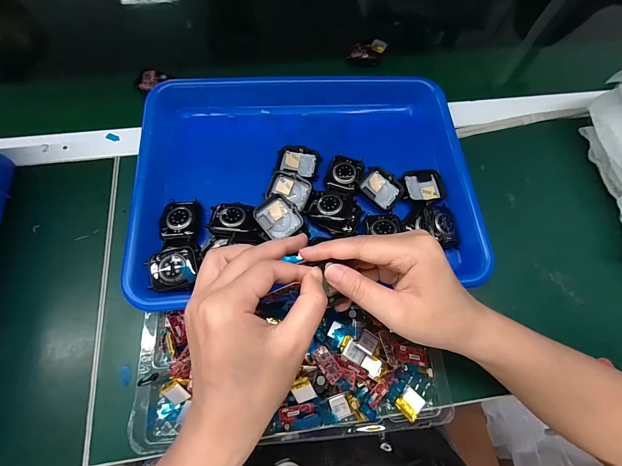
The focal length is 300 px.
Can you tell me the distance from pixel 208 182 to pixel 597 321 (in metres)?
0.42

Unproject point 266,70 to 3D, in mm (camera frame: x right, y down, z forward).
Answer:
(-162, -588, 1081)

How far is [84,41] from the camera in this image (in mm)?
1260

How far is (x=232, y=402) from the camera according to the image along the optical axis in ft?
0.53

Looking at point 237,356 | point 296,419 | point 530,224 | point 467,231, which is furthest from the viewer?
point 530,224

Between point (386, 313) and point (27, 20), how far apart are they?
1.60m

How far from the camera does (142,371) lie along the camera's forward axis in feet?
0.81

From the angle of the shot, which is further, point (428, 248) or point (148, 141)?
point (148, 141)

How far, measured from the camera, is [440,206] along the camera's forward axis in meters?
0.31

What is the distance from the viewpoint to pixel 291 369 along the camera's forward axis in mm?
172

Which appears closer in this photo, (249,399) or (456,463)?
(249,399)

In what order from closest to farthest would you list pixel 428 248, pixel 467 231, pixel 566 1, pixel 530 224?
pixel 428 248
pixel 467 231
pixel 530 224
pixel 566 1

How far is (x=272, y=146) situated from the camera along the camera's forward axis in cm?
33.8

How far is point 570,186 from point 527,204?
0.06 m

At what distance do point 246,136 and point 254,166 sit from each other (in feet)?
0.12

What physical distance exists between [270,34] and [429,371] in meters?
1.13

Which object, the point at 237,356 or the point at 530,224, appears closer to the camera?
the point at 237,356

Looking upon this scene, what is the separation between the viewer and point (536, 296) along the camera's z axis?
1.001 ft

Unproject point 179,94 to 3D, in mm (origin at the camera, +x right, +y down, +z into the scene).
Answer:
(-142, -150, 323)

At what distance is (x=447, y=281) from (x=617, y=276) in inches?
10.01

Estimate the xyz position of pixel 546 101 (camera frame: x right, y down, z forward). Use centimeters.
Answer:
(29.0, -16.2, 36.9)

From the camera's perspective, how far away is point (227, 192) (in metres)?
0.32

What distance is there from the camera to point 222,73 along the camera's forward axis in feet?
3.68
